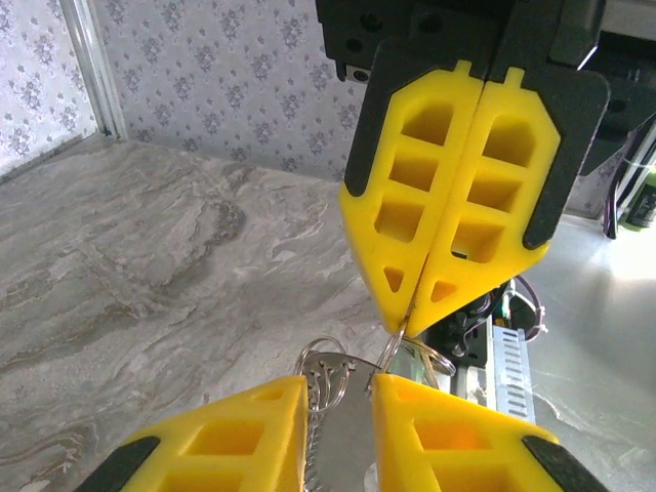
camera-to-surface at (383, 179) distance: 9.6 centimetres
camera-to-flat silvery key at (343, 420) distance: 39.6 centimetres
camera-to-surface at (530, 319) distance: 52.2 centimetres
